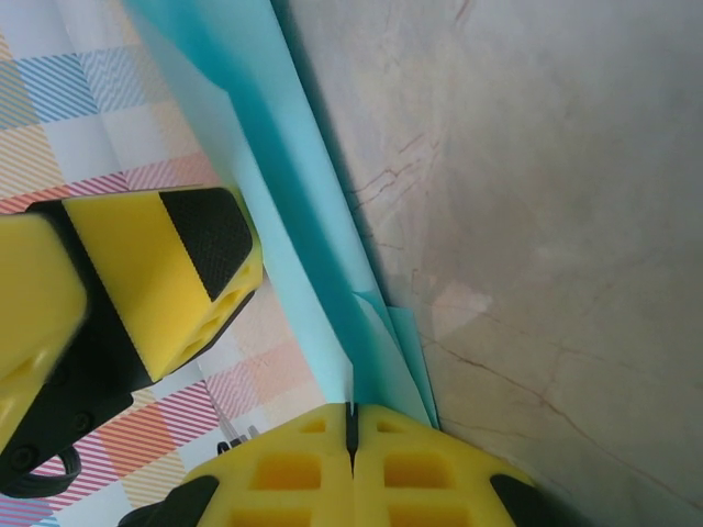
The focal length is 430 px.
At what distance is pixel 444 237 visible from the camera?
0.059m

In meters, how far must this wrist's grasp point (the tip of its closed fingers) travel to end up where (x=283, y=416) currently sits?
0.124

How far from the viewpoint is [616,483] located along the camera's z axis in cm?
4.9

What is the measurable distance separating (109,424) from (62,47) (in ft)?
1.774

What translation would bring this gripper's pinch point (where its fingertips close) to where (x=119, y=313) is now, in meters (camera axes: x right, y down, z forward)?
(-0.063, -0.022, 0.024)

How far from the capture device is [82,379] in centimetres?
12.5

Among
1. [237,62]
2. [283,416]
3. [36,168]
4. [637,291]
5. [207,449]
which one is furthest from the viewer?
[207,449]

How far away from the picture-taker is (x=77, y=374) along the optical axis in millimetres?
124

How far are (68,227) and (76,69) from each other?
63.9cm

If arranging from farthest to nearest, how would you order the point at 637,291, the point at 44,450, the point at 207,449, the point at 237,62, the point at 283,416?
1. the point at 207,449
2. the point at 283,416
3. the point at 44,450
4. the point at 237,62
5. the point at 637,291

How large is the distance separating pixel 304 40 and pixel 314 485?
73mm

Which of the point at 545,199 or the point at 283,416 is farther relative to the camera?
the point at 283,416

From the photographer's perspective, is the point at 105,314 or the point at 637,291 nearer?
the point at 637,291

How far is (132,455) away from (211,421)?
0.400 ft

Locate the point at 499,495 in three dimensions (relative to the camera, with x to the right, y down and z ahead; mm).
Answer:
(20, 30, 56)

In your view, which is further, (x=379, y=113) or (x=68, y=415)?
(x=68, y=415)

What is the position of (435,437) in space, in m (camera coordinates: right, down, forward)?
(0.015, 0.029, 0.073)

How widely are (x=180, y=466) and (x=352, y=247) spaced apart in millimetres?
735

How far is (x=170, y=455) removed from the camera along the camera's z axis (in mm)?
676

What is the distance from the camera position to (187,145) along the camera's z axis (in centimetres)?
18.1

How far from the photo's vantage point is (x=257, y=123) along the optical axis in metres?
0.088

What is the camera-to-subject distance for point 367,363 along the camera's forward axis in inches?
3.37

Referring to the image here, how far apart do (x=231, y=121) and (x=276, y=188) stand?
0.022 m

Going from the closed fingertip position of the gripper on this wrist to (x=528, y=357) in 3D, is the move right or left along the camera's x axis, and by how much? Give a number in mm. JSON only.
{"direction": "right", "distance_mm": 21}

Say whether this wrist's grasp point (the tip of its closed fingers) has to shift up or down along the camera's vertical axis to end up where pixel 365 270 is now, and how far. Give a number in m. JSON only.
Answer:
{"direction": "up", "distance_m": 0.034}

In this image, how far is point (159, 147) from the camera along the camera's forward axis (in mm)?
244

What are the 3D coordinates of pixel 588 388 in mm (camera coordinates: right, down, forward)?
(27, 14, 47)
